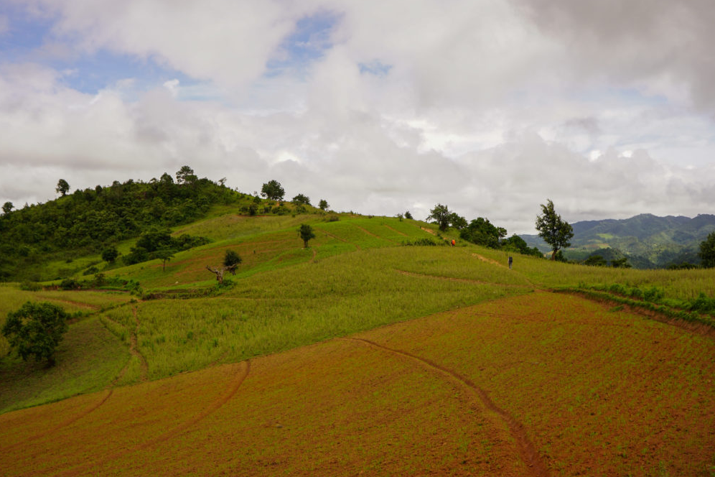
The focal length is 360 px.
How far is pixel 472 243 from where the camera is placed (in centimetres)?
5595

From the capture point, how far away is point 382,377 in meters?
11.9

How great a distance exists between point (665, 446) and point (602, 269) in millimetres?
21144

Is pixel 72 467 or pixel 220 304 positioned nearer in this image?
pixel 72 467

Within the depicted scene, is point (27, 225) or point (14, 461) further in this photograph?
point (27, 225)

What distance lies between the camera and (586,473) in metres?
6.26

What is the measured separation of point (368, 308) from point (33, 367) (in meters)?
17.6

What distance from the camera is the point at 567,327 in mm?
14329

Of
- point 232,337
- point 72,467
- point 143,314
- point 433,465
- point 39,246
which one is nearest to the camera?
point 433,465

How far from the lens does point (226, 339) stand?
19.3 m

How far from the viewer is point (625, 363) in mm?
10321

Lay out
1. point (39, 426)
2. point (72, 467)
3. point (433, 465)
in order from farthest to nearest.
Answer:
point (39, 426) → point (72, 467) → point (433, 465)

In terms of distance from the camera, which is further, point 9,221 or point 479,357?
point 9,221

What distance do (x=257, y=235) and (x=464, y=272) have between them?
39.3 m

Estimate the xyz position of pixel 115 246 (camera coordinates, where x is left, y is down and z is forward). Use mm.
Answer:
(48584, 1549, 72532)

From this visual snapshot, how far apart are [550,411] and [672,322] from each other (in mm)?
8586

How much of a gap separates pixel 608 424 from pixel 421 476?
4096 millimetres

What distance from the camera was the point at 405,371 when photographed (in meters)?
12.2

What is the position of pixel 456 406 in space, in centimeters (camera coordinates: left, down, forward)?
(-251, 423, 921)

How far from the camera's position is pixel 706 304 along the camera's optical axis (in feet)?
41.5

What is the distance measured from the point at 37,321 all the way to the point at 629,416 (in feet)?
81.0

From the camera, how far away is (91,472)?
339 inches

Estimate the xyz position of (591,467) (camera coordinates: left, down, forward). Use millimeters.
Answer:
(-4088, 3986, 6388)
